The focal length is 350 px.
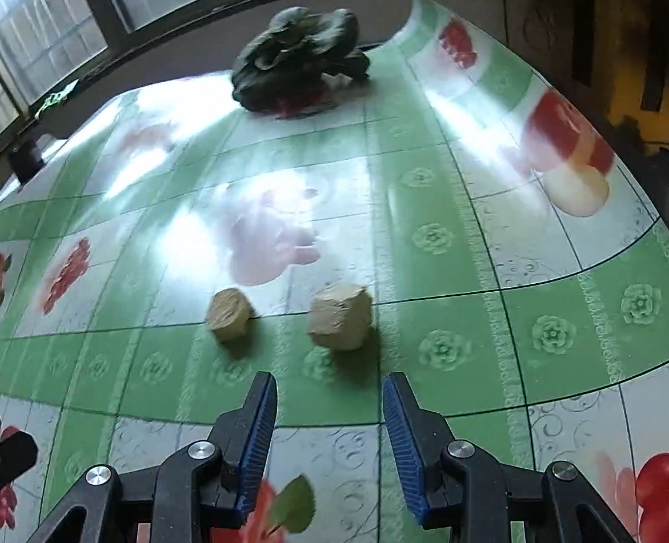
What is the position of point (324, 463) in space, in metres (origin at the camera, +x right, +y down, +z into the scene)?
(-0.004, 0.078, 0.127)

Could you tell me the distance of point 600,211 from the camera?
146 millimetres

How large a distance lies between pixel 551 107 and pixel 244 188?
0.234 meters

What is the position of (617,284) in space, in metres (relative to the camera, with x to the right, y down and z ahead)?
(0.137, 0.004, 0.130)

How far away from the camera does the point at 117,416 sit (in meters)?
0.160

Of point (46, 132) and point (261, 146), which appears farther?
point (46, 132)

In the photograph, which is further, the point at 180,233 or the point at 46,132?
the point at 46,132

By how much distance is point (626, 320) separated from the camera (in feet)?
0.395

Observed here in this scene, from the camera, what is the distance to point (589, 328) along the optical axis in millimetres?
131

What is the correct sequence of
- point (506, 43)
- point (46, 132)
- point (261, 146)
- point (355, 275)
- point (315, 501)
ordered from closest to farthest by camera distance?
point (315, 501), point (355, 275), point (261, 146), point (506, 43), point (46, 132)

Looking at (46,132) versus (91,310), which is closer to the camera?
(91,310)

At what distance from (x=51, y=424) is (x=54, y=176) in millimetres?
366

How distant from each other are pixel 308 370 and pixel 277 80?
1.081ft

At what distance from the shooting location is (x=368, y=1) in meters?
0.905

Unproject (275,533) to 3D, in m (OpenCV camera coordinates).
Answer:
(-0.023, 0.104, 0.111)

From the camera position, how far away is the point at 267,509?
11.8 cm

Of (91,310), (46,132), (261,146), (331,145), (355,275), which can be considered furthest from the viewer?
(46,132)

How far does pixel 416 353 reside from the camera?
0.493 ft

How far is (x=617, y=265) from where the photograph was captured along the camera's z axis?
5.20 inches

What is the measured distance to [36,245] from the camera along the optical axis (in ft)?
1.037

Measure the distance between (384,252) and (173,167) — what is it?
0.875ft

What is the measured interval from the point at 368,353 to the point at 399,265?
0.052 meters

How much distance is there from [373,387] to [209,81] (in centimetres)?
49.9
